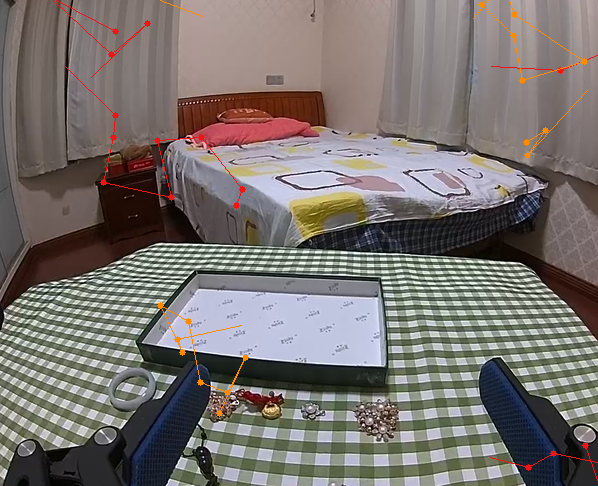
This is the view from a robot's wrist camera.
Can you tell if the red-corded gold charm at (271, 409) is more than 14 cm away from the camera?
yes
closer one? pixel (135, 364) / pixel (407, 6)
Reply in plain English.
It looks like pixel (135, 364) is nearer.
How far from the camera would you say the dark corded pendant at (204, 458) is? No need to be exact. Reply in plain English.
Maybe 27 cm.
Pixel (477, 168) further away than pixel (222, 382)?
yes
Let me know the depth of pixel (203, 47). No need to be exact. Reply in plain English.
Close to 238 cm.
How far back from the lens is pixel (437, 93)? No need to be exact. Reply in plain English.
I'd estimate 181 cm.
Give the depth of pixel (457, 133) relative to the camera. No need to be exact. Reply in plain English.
About 179 cm.
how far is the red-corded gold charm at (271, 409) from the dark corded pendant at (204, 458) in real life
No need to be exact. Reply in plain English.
Around 10 cm, point to point.
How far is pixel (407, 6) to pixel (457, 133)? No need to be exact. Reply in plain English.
About 102 cm.
